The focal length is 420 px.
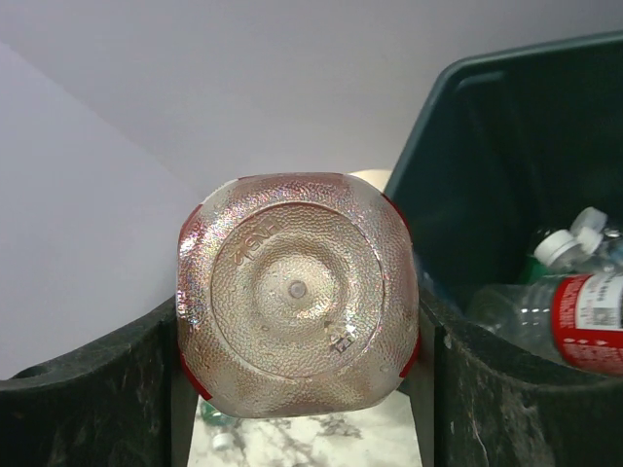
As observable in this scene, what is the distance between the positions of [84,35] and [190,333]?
69.1 centimetres

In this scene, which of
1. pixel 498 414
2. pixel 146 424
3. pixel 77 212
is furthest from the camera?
pixel 77 212

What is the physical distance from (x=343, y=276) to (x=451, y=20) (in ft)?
1.224

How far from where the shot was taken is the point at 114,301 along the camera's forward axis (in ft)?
2.975

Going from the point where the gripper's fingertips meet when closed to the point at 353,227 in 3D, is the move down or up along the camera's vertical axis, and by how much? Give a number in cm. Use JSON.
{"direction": "up", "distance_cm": 2.1}

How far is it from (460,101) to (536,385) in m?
0.346

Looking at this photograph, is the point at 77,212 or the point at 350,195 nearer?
the point at 350,195

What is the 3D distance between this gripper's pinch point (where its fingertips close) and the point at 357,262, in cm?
4.8

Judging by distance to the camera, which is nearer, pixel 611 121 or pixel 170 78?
pixel 611 121

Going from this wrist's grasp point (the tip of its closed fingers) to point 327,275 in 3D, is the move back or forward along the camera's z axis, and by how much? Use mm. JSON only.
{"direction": "back", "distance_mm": 43}

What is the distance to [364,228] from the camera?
4.14 inches

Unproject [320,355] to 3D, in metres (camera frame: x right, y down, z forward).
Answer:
(0.002, 0.030, 0.103)

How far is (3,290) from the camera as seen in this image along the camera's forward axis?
2.469 ft

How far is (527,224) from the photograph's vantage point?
0.468 metres

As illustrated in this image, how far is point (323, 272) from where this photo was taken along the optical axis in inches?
4.17

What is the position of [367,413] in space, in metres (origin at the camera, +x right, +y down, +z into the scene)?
(0.079, 0.254, 0.588)

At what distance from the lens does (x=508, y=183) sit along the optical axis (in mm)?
426

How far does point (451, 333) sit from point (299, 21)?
1.457 feet

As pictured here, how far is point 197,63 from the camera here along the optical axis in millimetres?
594

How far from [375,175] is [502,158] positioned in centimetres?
26.3

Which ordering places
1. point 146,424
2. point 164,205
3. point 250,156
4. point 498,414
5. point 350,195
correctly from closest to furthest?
1. point 498,414
2. point 146,424
3. point 350,195
4. point 250,156
5. point 164,205

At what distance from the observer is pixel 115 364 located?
0.261 ft

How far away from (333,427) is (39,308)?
1.936ft

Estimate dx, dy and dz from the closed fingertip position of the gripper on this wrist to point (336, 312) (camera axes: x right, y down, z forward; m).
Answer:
(0.009, 0.000, -0.044)

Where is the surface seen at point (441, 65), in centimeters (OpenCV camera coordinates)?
(13.6, -17.6, 43.8)

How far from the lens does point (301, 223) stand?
0.106 meters

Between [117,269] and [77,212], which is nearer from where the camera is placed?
[77,212]
